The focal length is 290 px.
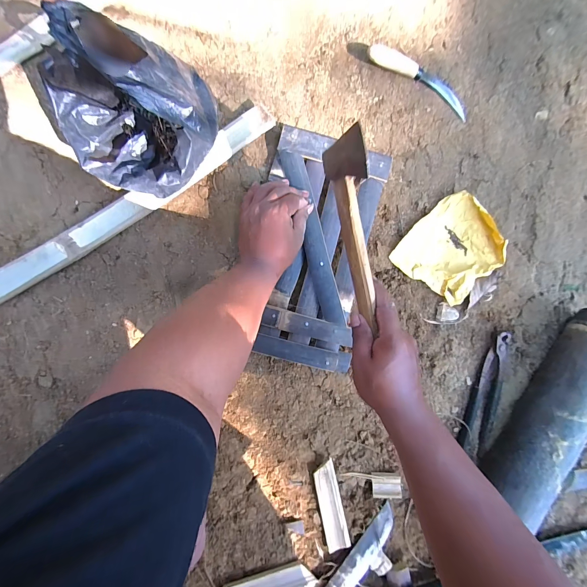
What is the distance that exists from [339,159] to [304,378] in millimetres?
331

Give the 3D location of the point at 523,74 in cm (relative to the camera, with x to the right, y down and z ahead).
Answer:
(43.0, -41.0, 54.1)

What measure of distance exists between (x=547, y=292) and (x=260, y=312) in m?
0.547

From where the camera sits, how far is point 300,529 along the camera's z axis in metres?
0.461

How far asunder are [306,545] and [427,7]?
0.931m

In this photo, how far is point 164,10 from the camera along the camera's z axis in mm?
450

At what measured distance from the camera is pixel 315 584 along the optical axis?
1.482 ft

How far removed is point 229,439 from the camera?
454 millimetres

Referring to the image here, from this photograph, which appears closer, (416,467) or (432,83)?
(416,467)

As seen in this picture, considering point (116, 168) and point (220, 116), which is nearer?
point (116, 168)

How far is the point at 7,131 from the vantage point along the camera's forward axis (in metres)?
0.406

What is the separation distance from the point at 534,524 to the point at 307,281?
485mm

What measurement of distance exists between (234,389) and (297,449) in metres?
0.142

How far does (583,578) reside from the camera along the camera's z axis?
1.773ft

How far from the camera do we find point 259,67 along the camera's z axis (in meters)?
0.470

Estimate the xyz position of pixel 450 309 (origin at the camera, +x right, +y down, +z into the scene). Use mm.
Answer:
(274, 28, 504)

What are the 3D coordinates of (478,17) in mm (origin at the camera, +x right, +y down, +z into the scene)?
(344, -512, 536)

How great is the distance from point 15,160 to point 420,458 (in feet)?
2.112

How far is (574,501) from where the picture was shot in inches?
21.56

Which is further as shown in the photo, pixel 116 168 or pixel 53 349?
pixel 53 349

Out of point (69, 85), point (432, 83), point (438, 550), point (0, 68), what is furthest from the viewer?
point (432, 83)

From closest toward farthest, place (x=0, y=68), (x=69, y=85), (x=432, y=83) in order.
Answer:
(x=69, y=85) → (x=0, y=68) → (x=432, y=83)

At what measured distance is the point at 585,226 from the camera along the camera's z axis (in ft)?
1.809
